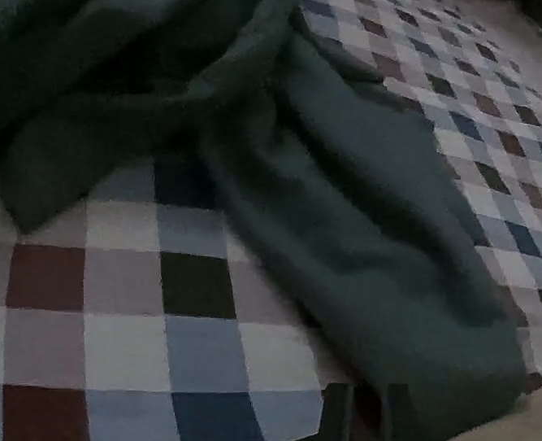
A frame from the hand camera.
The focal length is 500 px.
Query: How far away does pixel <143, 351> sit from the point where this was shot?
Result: roughly 14.5 cm
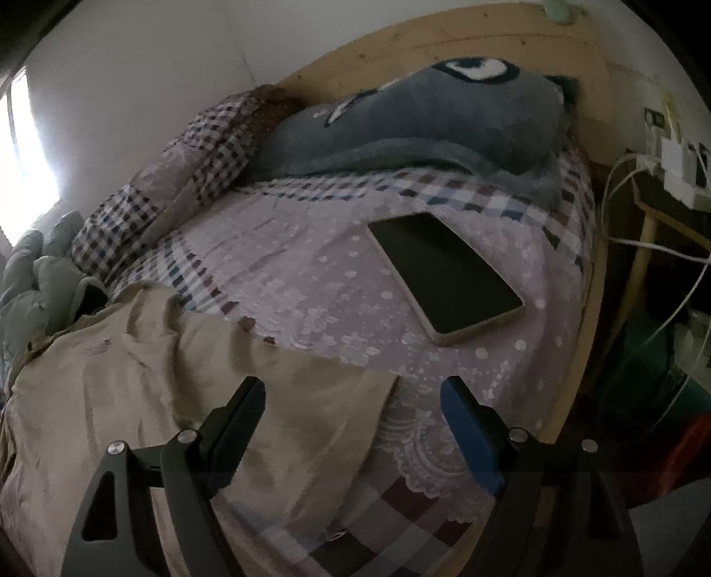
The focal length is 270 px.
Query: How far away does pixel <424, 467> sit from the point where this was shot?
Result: roughly 12.4 cm
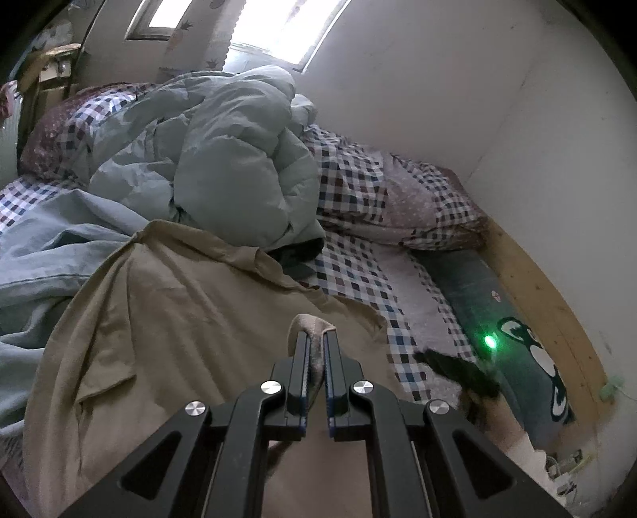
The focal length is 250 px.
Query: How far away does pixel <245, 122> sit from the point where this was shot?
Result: roughly 34.7 cm
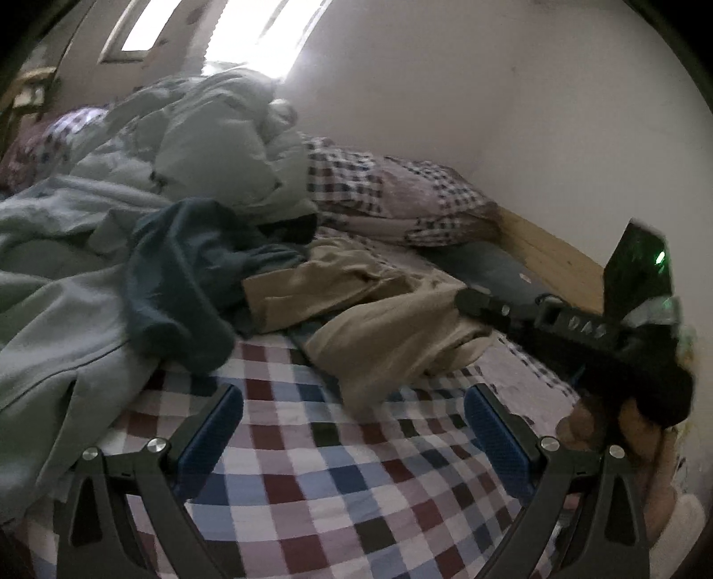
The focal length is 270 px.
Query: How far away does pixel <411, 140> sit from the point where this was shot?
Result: roughly 121.1 cm
